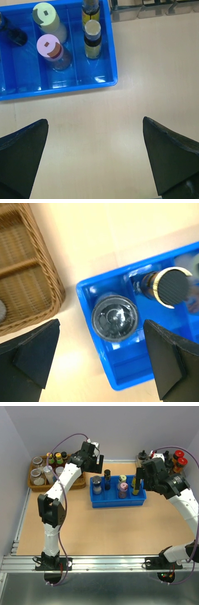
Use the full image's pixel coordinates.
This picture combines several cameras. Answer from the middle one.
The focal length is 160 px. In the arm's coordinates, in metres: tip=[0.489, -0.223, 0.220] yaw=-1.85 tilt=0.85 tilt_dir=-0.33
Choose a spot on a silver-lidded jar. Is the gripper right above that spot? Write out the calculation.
Silver-lidded jar: pixel (114, 318)
Going straight down, the gripper lands at: (100, 315)
Error right in the image ≈ 0.018 m
Error up in the image ≈ -0.003 m
Image right, in the arm's axes = (cos(yaw), sin(yaw)) = (cos(-1.85), sin(-1.85)) = (-0.276, -0.961)
Image up, in the arm's axes = (-sin(yaw), cos(yaw)) = (0.961, -0.276)
Move = error right * image right + error up * image up = 0.018 * (-0.276, -0.961) + (-0.003) * (0.961, -0.276) = (-0.008, -0.016) m
Goal = tip + move = (0.489, -0.223) + (-0.008, -0.016) = (0.481, -0.239) m
Distance to move = sqrt((-0.008)^2 + (-0.016)^2) = 0.018 m
Lined up (within 0.02 m)? 0.018 < 0.02, so yes
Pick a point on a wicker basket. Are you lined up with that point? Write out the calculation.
Wicker basket: pixel (54, 286)
Going straight down, the gripper lands at: (100, 315)
Error right in the image ≈ -0.076 m
Error up in the image ≈ 0.043 m
Image right, in the arm's axes = (cos(yaw), sin(yaw)) = (cos(-1.85), sin(-1.85)) = (-0.276, -0.961)
Image up, in the arm's axes = (-sin(yaw), cos(yaw)) = (0.961, -0.276)
Move = error right * image right + error up * image up = -0.076 * (-0.276, -0.961) + 0.043 * (0.961, -0.276) = (0.062, 0.061) m
Goal = tip + move = (0.489, -0.223) + (0.062, 0.061) = (0.551, -0.162) m
Distance to move = sqrt(0.062^2 + 0.061^2) = 0.087 m
Lined up (within 0.02 m)? 0.087 >= 0.02, so no
